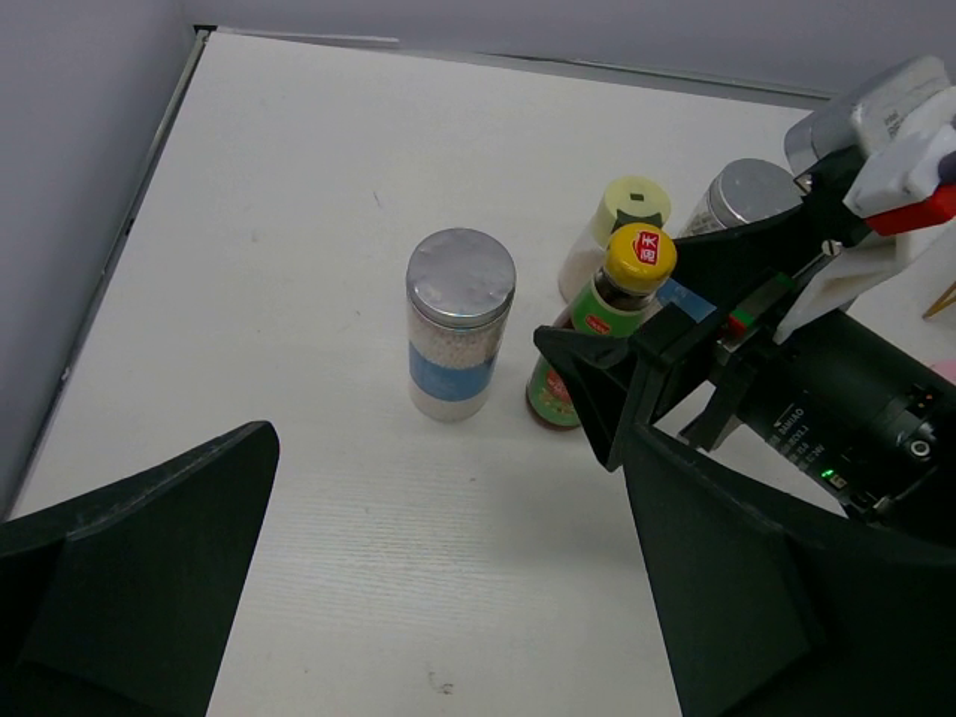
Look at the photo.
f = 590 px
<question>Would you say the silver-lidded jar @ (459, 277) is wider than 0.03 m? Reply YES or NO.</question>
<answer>YES.</answer>
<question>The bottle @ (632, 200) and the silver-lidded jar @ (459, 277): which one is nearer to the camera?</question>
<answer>The silver-lidded jar.</answer>
